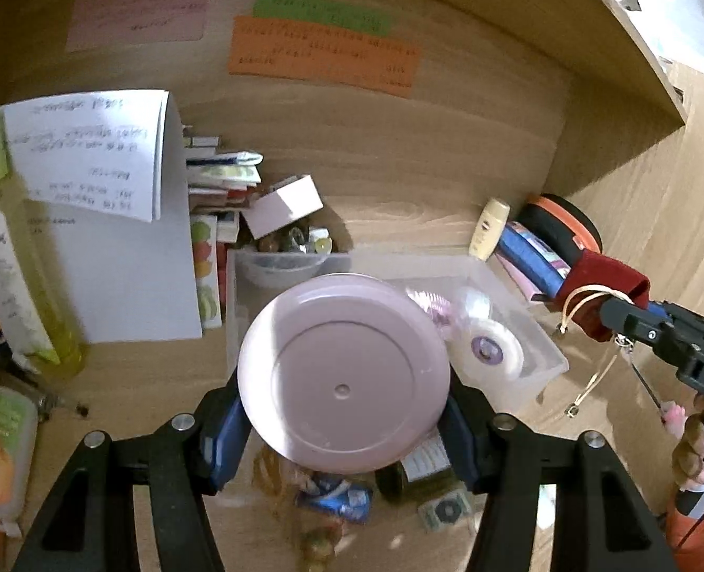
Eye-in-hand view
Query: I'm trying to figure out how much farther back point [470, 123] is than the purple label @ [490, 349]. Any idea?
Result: 14.2cm
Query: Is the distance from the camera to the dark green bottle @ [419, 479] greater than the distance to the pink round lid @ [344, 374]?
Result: Yes
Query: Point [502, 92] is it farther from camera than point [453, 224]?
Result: No
